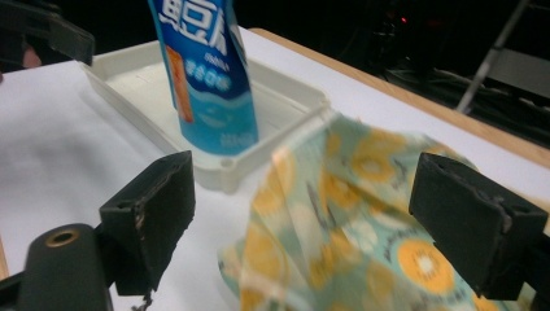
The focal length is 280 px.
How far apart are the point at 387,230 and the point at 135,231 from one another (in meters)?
0.25

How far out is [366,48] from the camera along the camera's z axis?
64.01 inches

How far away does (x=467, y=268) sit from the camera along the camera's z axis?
0.211 ft

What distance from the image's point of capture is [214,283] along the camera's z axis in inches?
8.72

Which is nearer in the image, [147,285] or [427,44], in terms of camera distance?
[147,285]

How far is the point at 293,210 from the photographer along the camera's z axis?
160mm

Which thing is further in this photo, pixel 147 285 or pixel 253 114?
pixel 253 114

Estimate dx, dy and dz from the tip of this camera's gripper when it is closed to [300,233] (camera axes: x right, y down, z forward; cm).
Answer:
(0.5, 3.7, 4.2)

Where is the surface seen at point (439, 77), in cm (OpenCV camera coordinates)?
(106.8, -50.8, 181.9)

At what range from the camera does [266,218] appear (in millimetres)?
166

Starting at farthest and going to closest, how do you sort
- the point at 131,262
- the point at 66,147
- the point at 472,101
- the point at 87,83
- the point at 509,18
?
the point at 472,101, the point at 509,18, the point at 87,83, the point at 66,147, the point at 131,262

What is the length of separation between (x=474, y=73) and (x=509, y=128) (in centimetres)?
39.2

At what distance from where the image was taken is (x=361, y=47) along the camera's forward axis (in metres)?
1.63

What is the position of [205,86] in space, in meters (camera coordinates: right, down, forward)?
(-0.064, -0.065, 0.264)

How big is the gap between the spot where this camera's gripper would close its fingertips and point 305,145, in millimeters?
63

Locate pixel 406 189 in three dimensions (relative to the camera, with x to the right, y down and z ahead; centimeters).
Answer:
(11.9, 3.1, 25.3)

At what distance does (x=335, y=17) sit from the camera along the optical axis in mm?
1592

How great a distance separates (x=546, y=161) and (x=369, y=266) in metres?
0.39

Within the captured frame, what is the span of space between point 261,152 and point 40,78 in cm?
39.7

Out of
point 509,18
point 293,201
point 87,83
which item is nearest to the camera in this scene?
point 293,201

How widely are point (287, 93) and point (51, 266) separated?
0.39 metres

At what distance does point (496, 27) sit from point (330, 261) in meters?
1.85

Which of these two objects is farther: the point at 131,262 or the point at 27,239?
the point at 27,239

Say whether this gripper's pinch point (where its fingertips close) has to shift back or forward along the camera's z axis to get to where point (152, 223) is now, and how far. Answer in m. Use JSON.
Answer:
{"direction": "back", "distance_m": 0.043}

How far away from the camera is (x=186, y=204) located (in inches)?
3.58

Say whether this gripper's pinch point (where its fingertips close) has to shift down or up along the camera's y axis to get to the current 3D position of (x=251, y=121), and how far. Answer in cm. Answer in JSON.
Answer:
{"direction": "up", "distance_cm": 4.2}

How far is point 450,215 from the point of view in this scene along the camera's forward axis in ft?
0.23
